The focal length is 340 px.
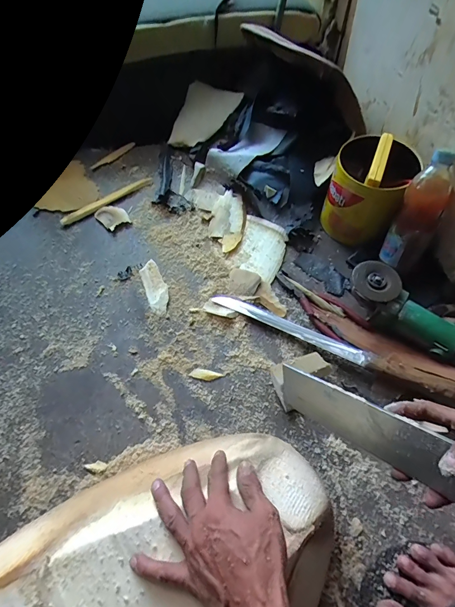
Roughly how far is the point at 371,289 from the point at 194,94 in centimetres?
69.1

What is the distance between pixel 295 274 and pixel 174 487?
1.464 feet

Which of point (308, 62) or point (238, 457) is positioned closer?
point (238, 457)

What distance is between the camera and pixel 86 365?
596mm

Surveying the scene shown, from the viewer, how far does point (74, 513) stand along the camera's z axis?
15.93 inches

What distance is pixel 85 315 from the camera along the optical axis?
0.649 meters

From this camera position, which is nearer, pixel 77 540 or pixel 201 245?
pixel 77 540

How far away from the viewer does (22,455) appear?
52.3 centimetres

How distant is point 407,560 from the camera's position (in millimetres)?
427

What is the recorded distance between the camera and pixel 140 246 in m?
0.731

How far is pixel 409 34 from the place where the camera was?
0.567 meters

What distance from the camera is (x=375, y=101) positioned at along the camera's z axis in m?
0.706

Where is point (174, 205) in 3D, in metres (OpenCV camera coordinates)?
(-0.121, -0.223, 0.767)

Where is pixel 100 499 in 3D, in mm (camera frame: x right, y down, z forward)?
(-156, 241, 413)

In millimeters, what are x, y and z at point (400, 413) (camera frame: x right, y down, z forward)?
(191, 122, 371)

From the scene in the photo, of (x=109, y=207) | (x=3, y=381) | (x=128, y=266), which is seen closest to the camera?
(x=3, y=381)

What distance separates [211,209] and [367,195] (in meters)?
0.331

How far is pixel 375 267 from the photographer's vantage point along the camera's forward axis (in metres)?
0.574

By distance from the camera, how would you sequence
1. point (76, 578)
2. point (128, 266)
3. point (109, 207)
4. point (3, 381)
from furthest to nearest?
point (109, 207) → point (128, 266) → point (3, 381) → point (76, 578)

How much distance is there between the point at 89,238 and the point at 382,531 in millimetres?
753

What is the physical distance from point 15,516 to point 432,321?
0.708 m

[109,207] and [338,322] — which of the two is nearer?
[338,322]

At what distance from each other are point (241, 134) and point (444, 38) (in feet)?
1.426
